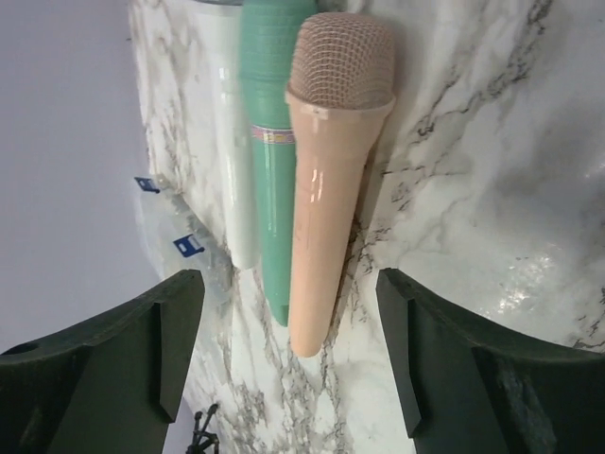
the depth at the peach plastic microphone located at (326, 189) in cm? Maybe 18.9 centimetres.
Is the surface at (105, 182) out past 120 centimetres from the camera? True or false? false
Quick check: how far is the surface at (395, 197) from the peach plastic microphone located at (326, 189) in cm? About 3.8 centimetres.
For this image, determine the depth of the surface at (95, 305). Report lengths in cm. I'd say 65.8 centimetres.
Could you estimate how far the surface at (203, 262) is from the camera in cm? Maybe 39.6 centimetres.
